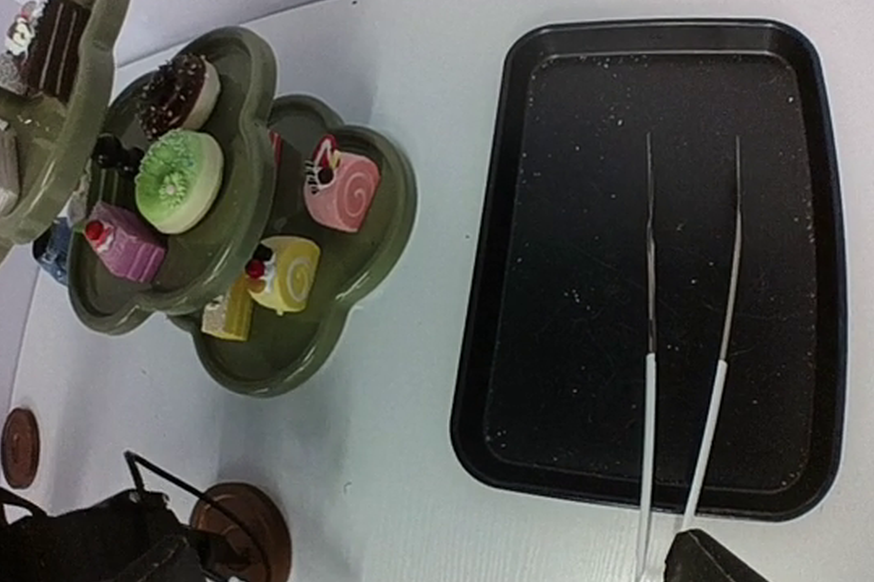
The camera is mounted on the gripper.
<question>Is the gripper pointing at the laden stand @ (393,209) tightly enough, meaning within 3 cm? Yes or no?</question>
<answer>No</answer>
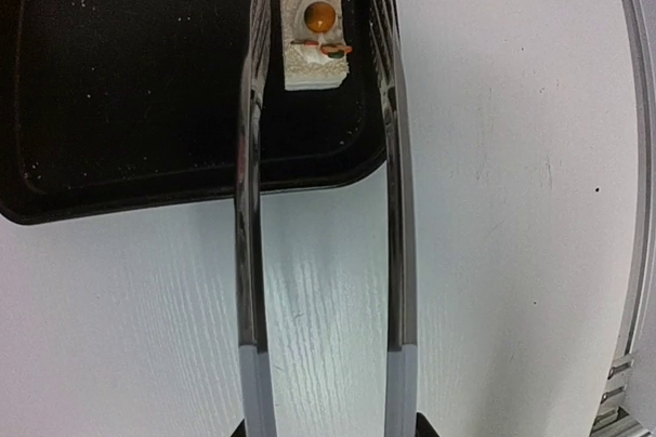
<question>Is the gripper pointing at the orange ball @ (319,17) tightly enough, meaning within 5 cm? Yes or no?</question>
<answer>No</answer>
